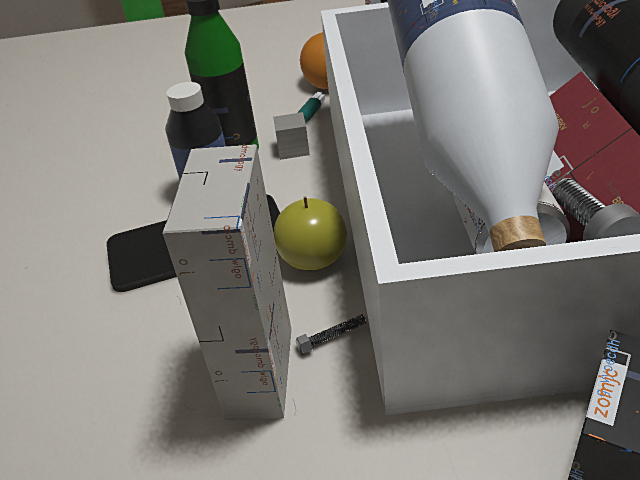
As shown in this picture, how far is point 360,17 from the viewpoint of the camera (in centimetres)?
64.2

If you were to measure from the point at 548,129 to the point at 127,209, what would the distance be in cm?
40.3

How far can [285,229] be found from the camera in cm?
50.2

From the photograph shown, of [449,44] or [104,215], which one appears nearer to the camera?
[449,44]

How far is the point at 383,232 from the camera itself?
0.373 meters

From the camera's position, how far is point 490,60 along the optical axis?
397mm

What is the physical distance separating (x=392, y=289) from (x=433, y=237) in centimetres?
20.9

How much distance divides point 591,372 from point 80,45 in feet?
2.808

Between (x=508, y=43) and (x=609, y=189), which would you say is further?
(x=609, y=189)

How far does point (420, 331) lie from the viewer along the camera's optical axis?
1.209 feet

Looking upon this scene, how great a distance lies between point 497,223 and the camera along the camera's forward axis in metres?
0.382

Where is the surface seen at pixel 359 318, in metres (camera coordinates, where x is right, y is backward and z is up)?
(0.029, -0.473, -0.058)

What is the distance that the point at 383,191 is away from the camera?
0.601 meters

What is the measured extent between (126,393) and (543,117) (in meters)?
0.335

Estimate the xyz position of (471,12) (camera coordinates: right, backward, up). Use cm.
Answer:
(9.9, -41.8, 14.8)

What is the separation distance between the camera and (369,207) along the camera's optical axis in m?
0.393

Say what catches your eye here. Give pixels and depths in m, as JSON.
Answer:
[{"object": "block", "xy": [291, 135], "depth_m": 0.649}, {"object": "plug", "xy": [312, 106], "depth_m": 0.721}]

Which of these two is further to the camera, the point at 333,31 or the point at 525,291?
the point at 333,31
